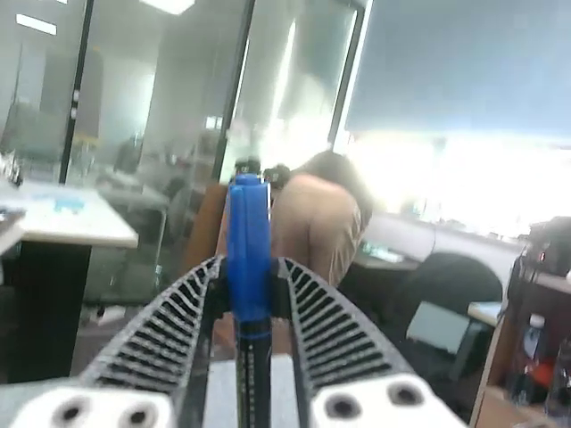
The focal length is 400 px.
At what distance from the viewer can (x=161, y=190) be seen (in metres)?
2.178

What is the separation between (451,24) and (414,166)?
71.9 centimetres

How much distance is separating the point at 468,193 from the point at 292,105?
116.0 centimetres

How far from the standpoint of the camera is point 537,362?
1.021 metres

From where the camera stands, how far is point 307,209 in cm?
149.5

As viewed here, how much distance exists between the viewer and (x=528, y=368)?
103.3 cm

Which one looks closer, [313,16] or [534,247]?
[534,247]

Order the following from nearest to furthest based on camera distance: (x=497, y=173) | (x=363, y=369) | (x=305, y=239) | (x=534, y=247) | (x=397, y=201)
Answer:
(x=363, y=369), (x=534, y=247), (x=305, y=239), (x=497, y=173), (x=397, y=201)

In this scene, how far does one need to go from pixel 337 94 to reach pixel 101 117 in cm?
143.6

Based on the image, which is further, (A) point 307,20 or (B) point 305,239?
(A) point 307,20

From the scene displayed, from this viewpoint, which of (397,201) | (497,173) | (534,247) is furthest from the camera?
(397,201)

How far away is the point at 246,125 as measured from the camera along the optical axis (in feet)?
7.825

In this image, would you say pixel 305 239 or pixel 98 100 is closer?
pixel 305 239

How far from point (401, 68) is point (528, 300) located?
1.577 metres

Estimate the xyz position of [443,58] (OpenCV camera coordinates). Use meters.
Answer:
(0.820, -0.763, 2.060)

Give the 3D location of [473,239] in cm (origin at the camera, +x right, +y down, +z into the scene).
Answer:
(88.2, 13.8, 187.5)

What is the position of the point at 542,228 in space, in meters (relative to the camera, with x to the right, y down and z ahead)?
(0.672, 0.049, 1.048)

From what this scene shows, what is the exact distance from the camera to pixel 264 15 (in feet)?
7.551

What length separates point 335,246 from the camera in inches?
59.28

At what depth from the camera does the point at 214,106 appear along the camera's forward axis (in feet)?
7.464

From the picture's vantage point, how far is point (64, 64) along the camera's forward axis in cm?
186.6

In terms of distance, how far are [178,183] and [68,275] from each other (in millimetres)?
1124

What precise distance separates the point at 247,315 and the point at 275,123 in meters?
2.415
